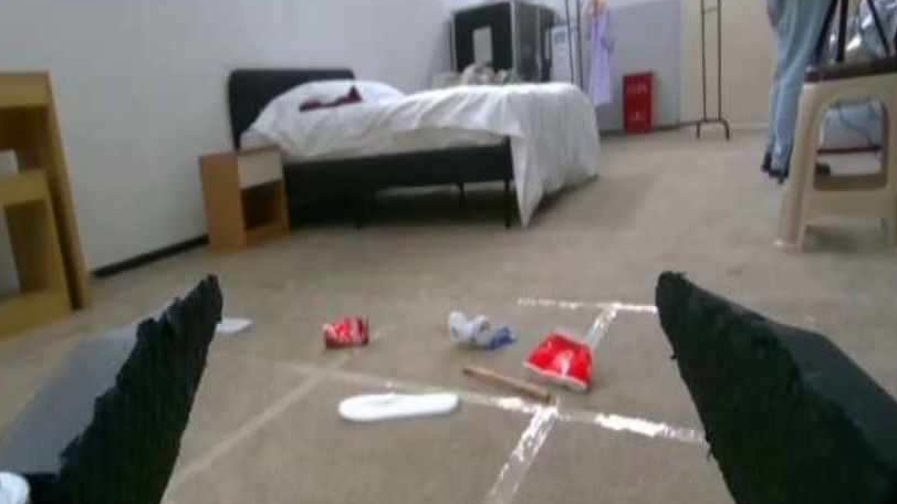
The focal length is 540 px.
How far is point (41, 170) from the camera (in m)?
2.306
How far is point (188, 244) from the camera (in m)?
3.421
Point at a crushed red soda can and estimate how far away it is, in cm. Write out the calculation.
Pixel: (347, 332)
Endpoints: (323, 332), (368, 332)
Size in the image = 368 − 323 = 45 px
Physical size ≈ 13.6 cm
Distance from the camera = focal length × physical size / size in the image = 540 × 13.6 / 45 = 163.2 cm
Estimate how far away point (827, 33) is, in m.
2.898
